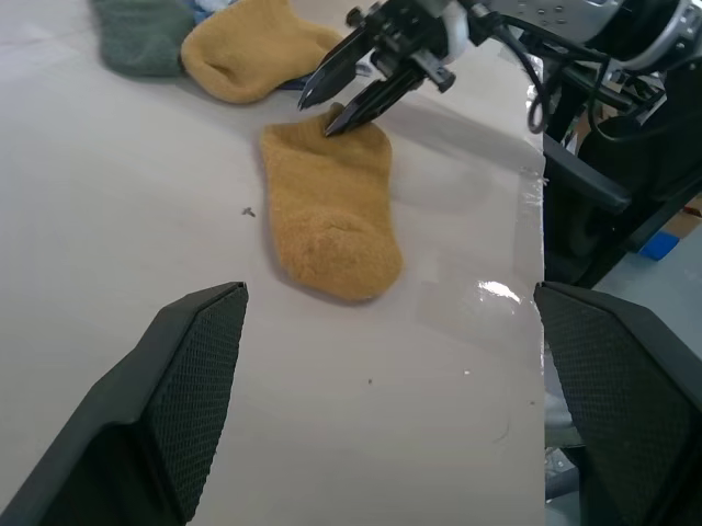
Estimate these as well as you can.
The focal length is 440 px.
At what distance from the camera does pixel (145, 479) appear?
A. 2.4 inches
B. 11.1 inches
C. 5.2 inches
D. 23.7 inches
A
Which is at less depth: pixel (336, 332) or pixel (501, 179)?
A. pixel (501, 179)
B. pixel (336, 332)
B
How far from the camera would you say pixel (248, 162) is?
A. 10.5 inches
B. 7.5 inches
C. 3.8 inches
D. 5.4 inches
A
Is the separation between pixel (544, 100) and the camera under 30 inches?
A. No
B. Yes
B
